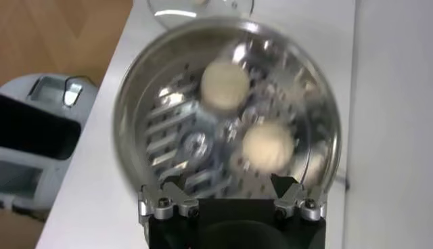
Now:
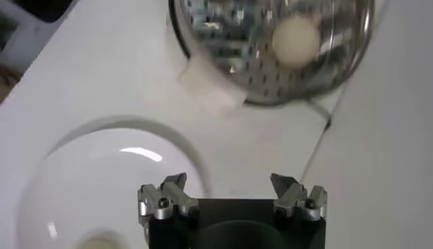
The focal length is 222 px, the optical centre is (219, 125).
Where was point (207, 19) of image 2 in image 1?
[173, 164]
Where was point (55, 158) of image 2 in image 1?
out of view
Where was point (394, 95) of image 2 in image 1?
[409, 124]
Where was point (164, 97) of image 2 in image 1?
hidden
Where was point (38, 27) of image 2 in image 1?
[58, 164]
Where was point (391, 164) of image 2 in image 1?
out of view
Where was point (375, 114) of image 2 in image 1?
[397, 153]
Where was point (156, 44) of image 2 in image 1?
hidden
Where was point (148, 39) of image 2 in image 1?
hidden
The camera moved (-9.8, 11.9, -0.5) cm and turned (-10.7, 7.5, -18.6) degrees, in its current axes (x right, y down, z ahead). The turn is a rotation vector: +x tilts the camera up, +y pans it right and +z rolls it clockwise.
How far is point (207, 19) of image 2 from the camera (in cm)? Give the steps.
In image 1: (173, 164)
Lens distortion: small
With the camera's turn undone = (173, 164) rotated by (10.7, -7.5, 18.6) degrees = (139, 102)
Shift in y = 102 - 19 = 83 px
Pixels from centre = 102 - 125 = -23 px
Depth = (focal length × move down - pixels from centre × move ahead) / shift = (222 × 11.9 - (-23) × (-0.5)) / 83 = (2641.8 - 11.5) / 83 = 2630.3 / 83 = 31.7 cm
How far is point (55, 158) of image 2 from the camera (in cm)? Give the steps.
In image 1: out of view, so can't triangulate
Estimated depth ≈ 38.4 cm
